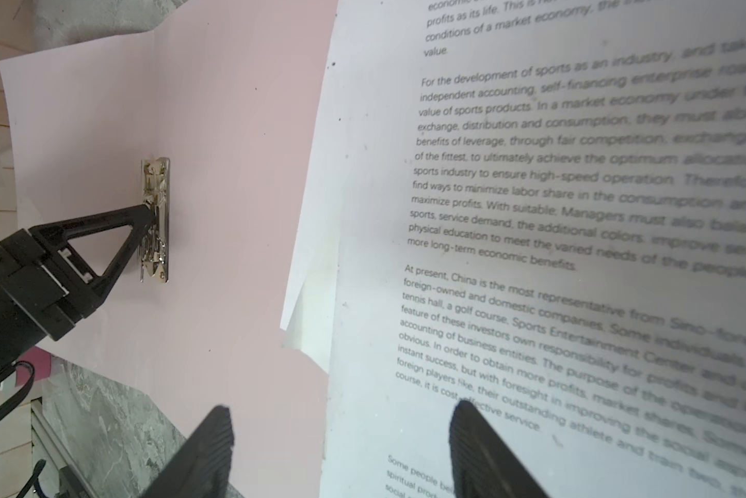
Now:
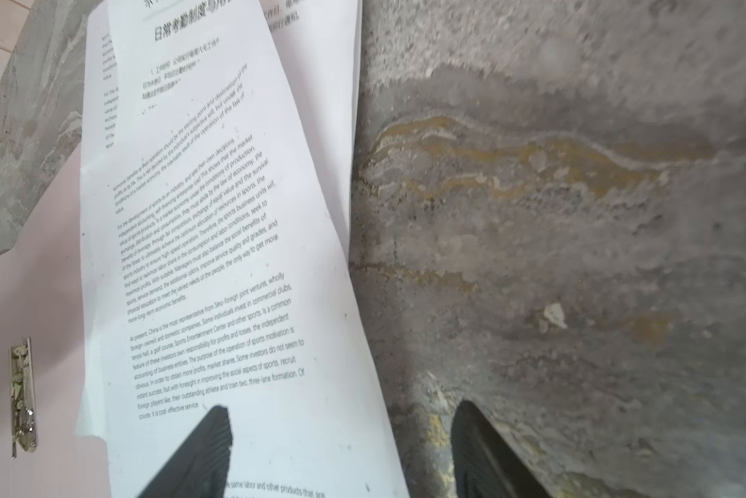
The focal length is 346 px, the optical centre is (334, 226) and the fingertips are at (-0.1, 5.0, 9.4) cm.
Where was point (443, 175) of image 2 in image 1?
out of view
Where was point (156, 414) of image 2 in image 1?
[433, 388]
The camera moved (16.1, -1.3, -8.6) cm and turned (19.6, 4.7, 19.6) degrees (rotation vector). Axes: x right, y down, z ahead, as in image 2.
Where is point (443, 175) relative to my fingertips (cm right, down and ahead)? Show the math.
Same point in image 1: out of view, so can't triangulate
Estimated depth ≈ 12.2 cm
Right of the camera = (x − centre x) × depth / focal length = (443 − 334) × 12.2 / 346 = 3.8 cm
Down from the camera = (y − centre y) × depth / focal length = (175 − 226) × 12.2 / 346 = -1.8 cm
Offset = (right, down, depth) − fingertips = (3.8, -1.8, 12.2) − (-0.1, 5.0, 9.4) = (3.9, -6.8, 2.8) cm
If I closed now, would that point be between the fingertips? no
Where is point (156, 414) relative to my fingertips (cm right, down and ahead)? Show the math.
Same point in image 1: (433, 388)
Lens distortion: small
Corrected for the turn = (433, 388) rotated by (-19.6, -4.7, -19.6) degrees = (504, 504)
Shift in x = 504 − 156 = 348 px
Pixels from centre = 504 − 334 = 170 px
Depth = (focal length × move right − pixels from centre × move ahead) / shift = (346 × 16.1 − 170 × (-8.6)) / 348 = (5570.6 − (-1462)) / 348 = 7032.6 / 348 = 20.2 cm
Right of the camera ≈ -10.3 cm
Down from the camera ≈ 10.3 cm
Offset = (right, down, depth) − fingertips = (-10.3, 10.3, 20.2) − (-0.1, 5.0, 9.4) = (-10.2, 5.3, 10.8) cm
If I closed now, would that point be between the fingertips? no
